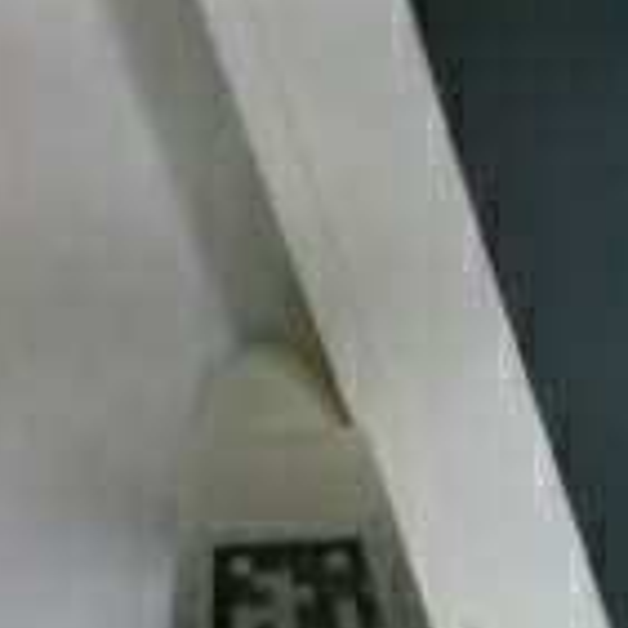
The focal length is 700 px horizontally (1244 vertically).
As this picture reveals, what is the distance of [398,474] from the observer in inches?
4.70

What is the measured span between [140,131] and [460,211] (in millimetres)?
59

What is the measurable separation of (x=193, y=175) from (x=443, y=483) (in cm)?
5.6

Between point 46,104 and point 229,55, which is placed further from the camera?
point 46,104

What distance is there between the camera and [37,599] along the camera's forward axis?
13.8 cm

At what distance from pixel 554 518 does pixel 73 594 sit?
9.3cm

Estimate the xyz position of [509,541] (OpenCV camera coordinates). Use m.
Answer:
(0.034, 0.022, 0.125)

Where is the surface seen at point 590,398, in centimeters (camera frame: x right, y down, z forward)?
(5.8, 1.0, 15.5)

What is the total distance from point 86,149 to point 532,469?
0.086 m

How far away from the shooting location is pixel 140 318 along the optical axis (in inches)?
5.29

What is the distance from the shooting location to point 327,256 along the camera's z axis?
0.112 metres

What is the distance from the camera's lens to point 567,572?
0.127 m

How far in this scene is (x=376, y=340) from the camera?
0.380 ft

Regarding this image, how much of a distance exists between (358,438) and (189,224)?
0.044 meters

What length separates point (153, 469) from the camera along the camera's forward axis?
0.455ft

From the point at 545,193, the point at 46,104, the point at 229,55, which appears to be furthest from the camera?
the point at 545,193

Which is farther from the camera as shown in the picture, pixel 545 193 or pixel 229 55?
pixel 545 193

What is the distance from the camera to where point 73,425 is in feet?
0.443

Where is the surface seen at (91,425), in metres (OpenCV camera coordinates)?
(-0.044, 0.012, 0.136)

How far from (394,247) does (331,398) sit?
2.3 cm

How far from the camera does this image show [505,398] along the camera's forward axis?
12.1cm

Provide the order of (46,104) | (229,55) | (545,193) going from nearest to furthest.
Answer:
(229,55) → (46,104) → (545,193)
